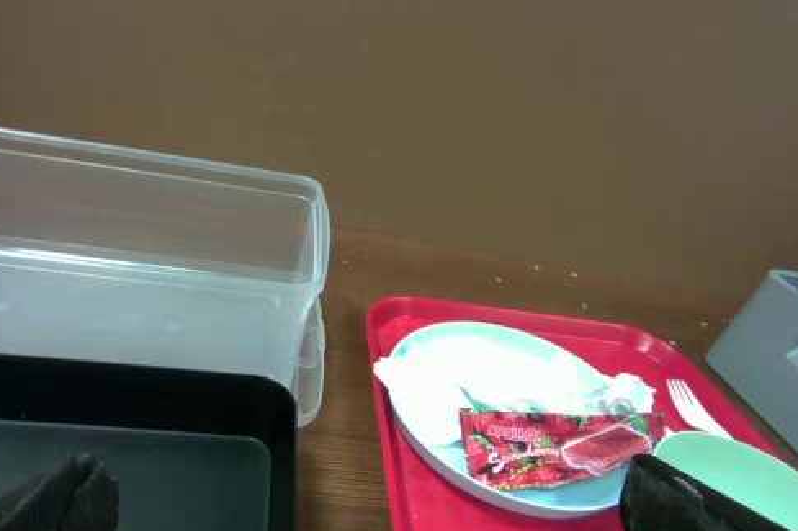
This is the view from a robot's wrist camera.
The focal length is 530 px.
How far ahead, along the approach direction, is the plate at (457, 468) from the gripper fingers (inches)? Tell me briefly. 6.7 inches in the pointing direction.
how far forward along the gripper's pointing direction is the wrapper at (548, 450) relative to the finger tips
Measure in inches. Tell me briefly. The wrapper at (548, 450): 7.2 inches.
Does the end effector have to travel left to line up with the plate at (457, 468)? (Y/N) N
Is the wrapper at (548, 450) right of the gripper or left of it? Tell me briefly. The wrapper at (548, 450)? right.
